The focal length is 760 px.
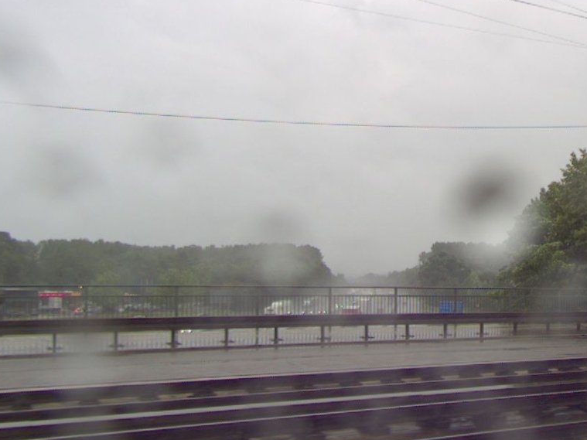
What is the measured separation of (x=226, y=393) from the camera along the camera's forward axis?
8444 mm

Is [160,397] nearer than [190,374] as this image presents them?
Yes

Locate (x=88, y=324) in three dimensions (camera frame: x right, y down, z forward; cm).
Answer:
(-456, 229, 1794)

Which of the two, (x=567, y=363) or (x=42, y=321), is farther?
(x=42, y=321)

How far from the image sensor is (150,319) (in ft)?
60.6

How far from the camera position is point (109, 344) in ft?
57.2

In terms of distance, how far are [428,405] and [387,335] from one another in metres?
12.5

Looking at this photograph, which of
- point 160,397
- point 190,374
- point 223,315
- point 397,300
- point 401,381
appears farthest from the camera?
point 397,300

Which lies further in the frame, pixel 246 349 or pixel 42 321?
pixel 42 321

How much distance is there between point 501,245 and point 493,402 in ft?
99.1

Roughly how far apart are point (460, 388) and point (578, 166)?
30819mm

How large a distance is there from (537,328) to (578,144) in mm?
16398

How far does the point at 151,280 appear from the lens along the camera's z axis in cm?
2218

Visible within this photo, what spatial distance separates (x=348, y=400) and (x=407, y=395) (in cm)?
71

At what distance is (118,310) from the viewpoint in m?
21.7

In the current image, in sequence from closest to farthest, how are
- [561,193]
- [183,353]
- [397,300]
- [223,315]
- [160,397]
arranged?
[160,397]
[183,353]
[223,315]
[397,300]
[561,193]

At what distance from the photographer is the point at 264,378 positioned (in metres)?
10.3

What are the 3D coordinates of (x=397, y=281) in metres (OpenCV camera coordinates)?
(3.54, 1.98, 25.47)

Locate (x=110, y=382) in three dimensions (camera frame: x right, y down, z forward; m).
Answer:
(-2.18, 1.90, 9.51)

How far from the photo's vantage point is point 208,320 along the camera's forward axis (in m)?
19.0

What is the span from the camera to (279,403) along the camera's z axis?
781 cm

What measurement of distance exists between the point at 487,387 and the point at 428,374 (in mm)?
2314

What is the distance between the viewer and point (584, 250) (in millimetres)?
34506
